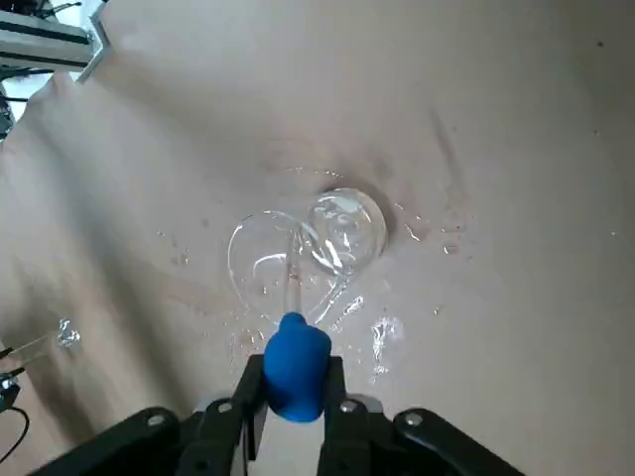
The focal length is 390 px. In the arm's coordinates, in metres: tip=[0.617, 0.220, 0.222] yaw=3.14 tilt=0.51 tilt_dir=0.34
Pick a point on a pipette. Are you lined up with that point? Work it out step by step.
Pipette: pixel (296, 356)
Where the gripper would land: (425, 239)
Offset right in the image ≈ 0.008 m (measured in the arm's xy plane; from this camera angle, the point appears left of the landing spot)
Offset up in the image ≈ 0.018 m (measured in the arm's xy plane; from this camera angle, the point appears below the landing spot)
Image right, in the arm's axes = (cos(yaw), sin(yaw)) = (cos(3.14), sin(3.14)) = (-1.000, 0.002)
Image up, in the arm's axes = (-sin(yaw), cos(yaw)) = (-0.002, -1.000)
Move = offset right × image right + offset up × image up = 0.008 × (-1.000, 0.002) + 0.018 × (-0.002, -1.000) = (-0.008, -0.018) m
Goal = tip + move = (0.617, 0.220) + (-0.008, -0.018) = (0.609, 0.202) m
Distance to move = √((-0.008)² + (-0.018)²) = 0.01970 m
Lined up (within 0.02 m)? 0.01970 < 0.02, so yes
